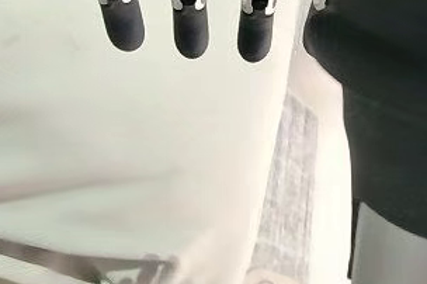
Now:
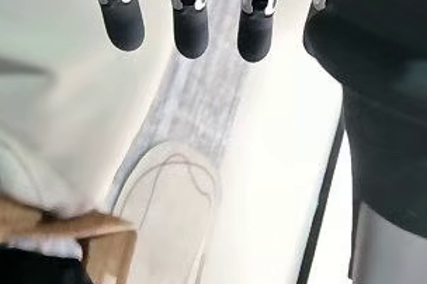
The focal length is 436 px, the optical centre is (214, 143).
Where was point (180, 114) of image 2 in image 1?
[260, 240]
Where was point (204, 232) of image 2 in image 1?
out of view
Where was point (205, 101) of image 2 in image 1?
[280, 222]
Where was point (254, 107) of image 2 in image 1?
[328, 217]
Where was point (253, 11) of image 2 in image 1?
on the gripper
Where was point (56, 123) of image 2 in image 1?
out of view
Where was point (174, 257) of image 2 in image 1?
out of view
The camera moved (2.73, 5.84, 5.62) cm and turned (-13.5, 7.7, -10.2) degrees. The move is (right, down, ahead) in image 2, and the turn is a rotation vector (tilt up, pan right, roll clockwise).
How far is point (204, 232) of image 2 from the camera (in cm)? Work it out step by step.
Match in image 1: out of view, so can't triangulate
Depth by eye ~ 128.1 cm
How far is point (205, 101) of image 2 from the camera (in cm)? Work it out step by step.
Match in image 1: (280, 222)
Lens distortion: small
Without the rotation = (280, 222) rotated by (13.5, -7.7, 10.2) degrees = (215, 124)
Disparity in y = 124 - 101 = 23 px
Pixels from centre = 124 - 143 = -19 px
Depth = (focal length * move down - pixels from centre * move ahead) / disparity = (436 * 5.84 - (-19) * 5.62) / 23 = (2546.24 - (-106.78)) / 23 = 2653.02 / 23 = 115.3 cm
